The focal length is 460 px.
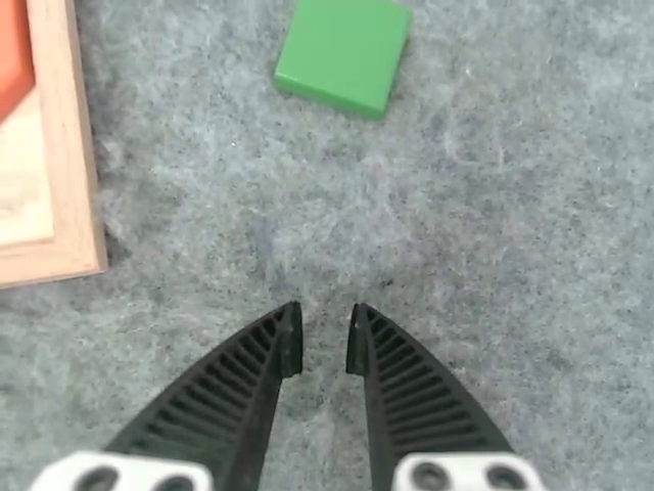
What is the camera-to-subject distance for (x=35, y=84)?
0.434ft

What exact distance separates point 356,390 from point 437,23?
12.7cm

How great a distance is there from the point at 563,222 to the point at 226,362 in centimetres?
12.4

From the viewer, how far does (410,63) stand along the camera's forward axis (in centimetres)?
15.7

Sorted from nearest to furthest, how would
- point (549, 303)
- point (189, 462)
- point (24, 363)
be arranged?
point (189, 462) → point (24, 363) → point (549, 303)

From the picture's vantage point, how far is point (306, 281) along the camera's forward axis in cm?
14.6

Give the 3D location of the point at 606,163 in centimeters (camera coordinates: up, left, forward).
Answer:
(3.0, -9.7, 16.6)

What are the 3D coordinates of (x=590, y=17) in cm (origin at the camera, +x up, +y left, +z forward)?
(8.5, -9.4, 17.2)

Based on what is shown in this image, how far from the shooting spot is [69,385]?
0.132 m

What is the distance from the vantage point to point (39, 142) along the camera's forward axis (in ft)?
0.439

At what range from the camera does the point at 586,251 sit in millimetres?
162

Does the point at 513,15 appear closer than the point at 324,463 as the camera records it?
No

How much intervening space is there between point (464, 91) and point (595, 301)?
8.6 centimetres

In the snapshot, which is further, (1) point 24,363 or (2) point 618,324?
(2) point 618,324

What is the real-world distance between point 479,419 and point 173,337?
0.090m

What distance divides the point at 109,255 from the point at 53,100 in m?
0.047

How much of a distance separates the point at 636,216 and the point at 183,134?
0.159 meters

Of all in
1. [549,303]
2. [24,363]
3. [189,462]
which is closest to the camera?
[189,462]

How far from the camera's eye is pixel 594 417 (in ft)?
0.516

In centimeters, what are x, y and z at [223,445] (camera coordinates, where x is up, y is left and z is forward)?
(-3.4, 1.9, 7.8)

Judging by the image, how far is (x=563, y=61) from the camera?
0.167 meters

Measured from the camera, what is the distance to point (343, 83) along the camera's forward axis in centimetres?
14.3

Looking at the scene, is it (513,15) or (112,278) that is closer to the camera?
(112,278)
